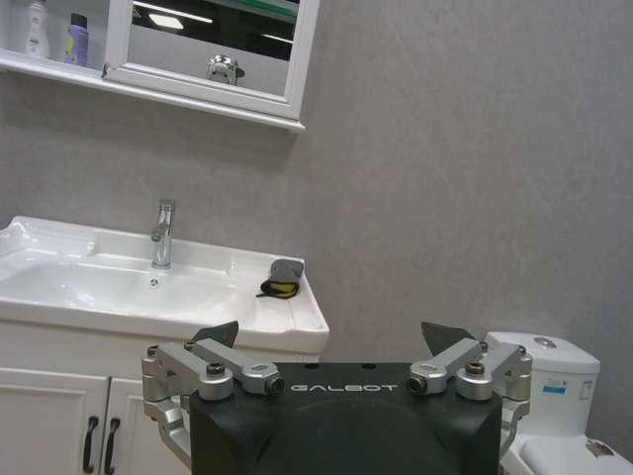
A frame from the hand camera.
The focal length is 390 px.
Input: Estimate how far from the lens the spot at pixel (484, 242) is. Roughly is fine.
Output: around 1.09 metres
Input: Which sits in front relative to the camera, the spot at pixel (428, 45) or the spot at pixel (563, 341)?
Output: the spot at pixel (428, 45)
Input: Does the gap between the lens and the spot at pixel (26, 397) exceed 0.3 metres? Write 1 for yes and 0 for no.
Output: 1
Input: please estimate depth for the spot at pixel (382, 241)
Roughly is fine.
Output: around 1.05 metres
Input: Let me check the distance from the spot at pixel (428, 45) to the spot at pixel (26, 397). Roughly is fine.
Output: around 1.10 metres
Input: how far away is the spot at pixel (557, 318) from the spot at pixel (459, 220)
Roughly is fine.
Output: around 0.46 metres
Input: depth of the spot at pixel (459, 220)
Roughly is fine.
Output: around 1.06 metres
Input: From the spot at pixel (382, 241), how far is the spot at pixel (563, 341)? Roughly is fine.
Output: around 0.66 metres
